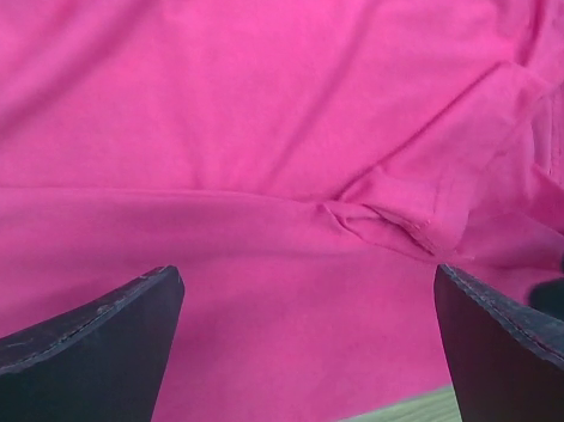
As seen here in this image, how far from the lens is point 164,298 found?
140 millimetres

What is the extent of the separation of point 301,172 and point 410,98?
8.4cm

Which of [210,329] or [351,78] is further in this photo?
[351,78]

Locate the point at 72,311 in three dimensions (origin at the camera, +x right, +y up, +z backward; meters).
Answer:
(-0.046, -0.022, -0.108)

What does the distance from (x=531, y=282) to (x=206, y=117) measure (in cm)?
20.7

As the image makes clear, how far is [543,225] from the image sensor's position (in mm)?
268

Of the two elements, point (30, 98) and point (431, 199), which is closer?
point (30, 98)

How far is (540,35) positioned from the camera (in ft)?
0.97

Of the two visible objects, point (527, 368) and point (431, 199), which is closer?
point (527, 368)

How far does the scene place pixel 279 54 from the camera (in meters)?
0.22

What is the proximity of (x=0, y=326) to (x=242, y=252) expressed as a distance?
0.09m

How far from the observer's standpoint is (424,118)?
0.862ft

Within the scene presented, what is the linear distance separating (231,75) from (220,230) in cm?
6.8

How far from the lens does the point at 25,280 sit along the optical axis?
0.563 feet

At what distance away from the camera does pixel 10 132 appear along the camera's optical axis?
17.3cm

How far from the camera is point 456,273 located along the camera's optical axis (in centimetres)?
13.0

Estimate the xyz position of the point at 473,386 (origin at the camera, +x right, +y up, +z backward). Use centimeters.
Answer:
(4.8, -4.4, -11.1)

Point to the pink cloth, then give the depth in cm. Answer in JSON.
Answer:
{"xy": [240, 112], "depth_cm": 21.2}
